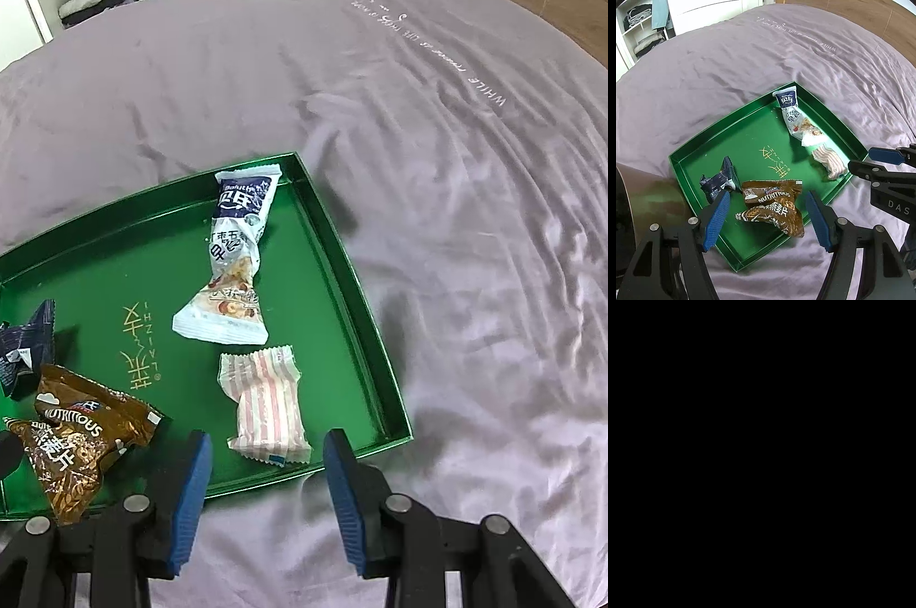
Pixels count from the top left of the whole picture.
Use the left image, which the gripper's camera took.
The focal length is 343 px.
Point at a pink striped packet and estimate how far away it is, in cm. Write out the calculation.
Location: (268, 406)
Endpoints: (255, 352), (271, 463)
Size in the image = √((271 − 255)² + (463 − 352)²) = 112 px
Actual size ≈ 6.6 cm
Distance = focal length × actual size ÷ size in the image = 343 × 6.6 ÷ 112 = 20.2 cm
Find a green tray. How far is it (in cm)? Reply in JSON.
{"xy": [333, 245], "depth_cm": 21.5}
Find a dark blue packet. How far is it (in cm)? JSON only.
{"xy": [25, 345], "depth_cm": 19.3}
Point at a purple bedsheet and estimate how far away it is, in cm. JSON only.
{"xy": [500, 257], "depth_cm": 22.1}
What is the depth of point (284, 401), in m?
0.188
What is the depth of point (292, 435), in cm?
18.3
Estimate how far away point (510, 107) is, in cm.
24.7
